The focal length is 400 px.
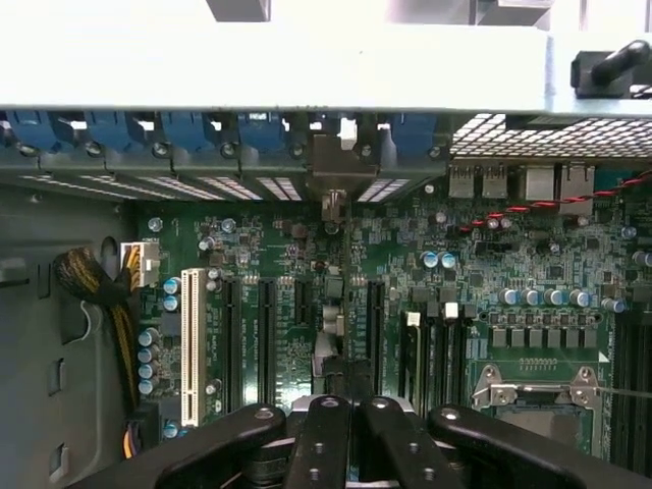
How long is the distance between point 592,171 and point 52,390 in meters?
0.272

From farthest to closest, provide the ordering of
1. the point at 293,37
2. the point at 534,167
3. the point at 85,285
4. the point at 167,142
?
1. the point at 534,167
2. the point at 85,285
3. the point at 167,142
4. the point at 293,37

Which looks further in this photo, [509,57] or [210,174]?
[210,174]

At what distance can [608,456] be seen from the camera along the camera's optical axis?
0.231m

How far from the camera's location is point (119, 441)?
0.735 feet

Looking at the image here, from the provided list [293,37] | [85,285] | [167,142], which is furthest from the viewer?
[85,285]

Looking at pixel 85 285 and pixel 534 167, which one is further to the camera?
pixel 534 167

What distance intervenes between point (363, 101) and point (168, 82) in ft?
0.125

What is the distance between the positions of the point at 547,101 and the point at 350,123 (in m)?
0.053

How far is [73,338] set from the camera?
0.183 m

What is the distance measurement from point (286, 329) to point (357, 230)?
6.9 centimetres

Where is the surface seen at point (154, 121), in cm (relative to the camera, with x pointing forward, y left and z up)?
(11.4, 4.9, 3.7)

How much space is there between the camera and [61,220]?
0.173 m

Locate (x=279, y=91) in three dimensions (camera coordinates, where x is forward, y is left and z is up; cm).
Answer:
(7.8, 0.9, 3.1)

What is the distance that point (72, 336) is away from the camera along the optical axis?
0.183m

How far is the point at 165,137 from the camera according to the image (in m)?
0.117

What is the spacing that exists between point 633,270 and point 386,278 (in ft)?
0.470

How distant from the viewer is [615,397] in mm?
230

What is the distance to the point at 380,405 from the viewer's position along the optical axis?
0.107 m

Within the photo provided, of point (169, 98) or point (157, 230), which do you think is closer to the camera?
point (169, 98)

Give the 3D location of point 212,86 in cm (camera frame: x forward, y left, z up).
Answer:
(7.8, 2.2, 3.2)

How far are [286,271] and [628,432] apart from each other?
21.9 centimetres

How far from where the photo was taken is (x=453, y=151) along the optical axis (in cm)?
18.3
